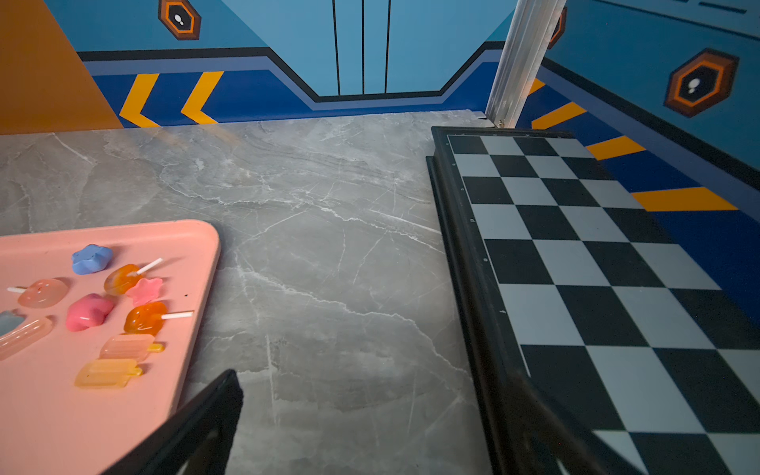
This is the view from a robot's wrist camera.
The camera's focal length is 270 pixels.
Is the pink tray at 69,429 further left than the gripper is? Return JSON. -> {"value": true}
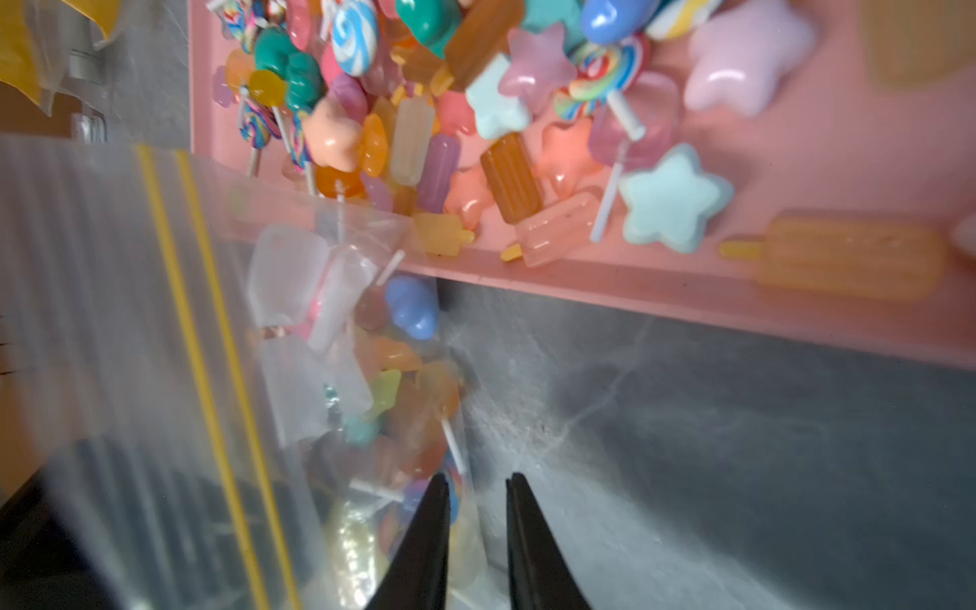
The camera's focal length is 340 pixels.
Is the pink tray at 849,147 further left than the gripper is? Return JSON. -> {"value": false}
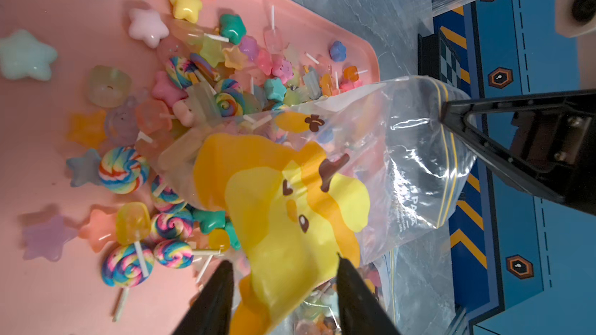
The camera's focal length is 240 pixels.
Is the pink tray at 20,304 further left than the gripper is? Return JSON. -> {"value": true}
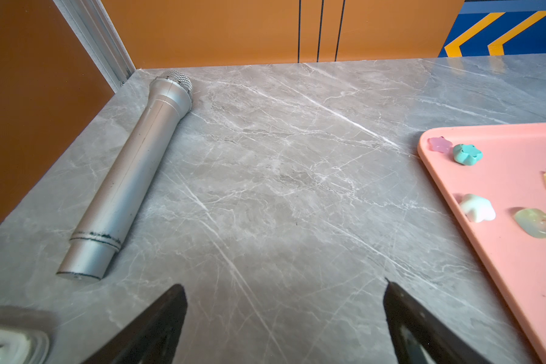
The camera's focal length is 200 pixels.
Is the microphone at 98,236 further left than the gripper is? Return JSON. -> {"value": true}
